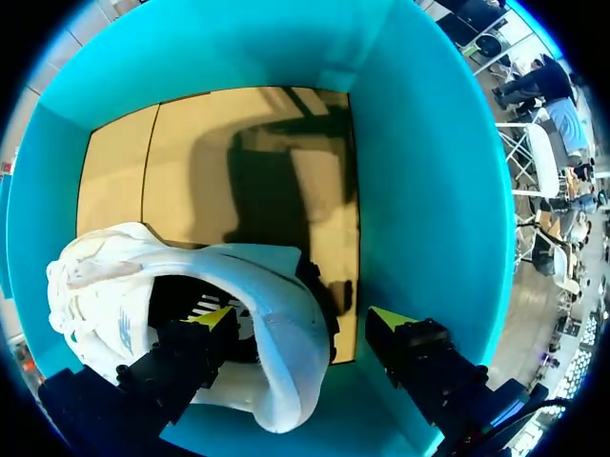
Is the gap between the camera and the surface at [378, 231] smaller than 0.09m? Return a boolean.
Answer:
False
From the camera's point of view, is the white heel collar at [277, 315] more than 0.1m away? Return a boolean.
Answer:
False
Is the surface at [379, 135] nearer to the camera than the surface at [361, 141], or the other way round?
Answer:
surface at [379, 135]
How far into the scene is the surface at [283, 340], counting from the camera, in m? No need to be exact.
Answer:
0.06
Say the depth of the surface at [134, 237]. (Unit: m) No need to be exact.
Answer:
0.13
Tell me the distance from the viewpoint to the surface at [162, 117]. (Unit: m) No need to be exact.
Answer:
0.15
